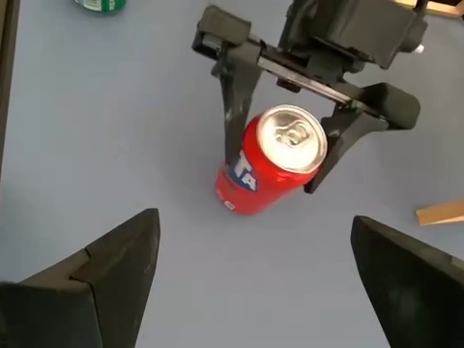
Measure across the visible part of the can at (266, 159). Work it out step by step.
Real span ≈ 5.6 cm
Opposite edges: (242, 144), (304, 183)
Span in pixels = √((304 − 242)² + (183 − 144)²) = 73 px
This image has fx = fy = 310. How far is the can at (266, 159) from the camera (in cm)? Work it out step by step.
Depth = focal length × real span / span in pixels = 310 × 5.6 / 73 = 23.8 cm
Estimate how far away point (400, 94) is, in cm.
25.4
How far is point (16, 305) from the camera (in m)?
0.042
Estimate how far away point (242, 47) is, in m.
0.228
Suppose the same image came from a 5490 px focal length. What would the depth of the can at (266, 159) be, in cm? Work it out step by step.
Depth = focal length × real span / span in pixels = 5490 × 5.6 / 73 = 421.2 cm
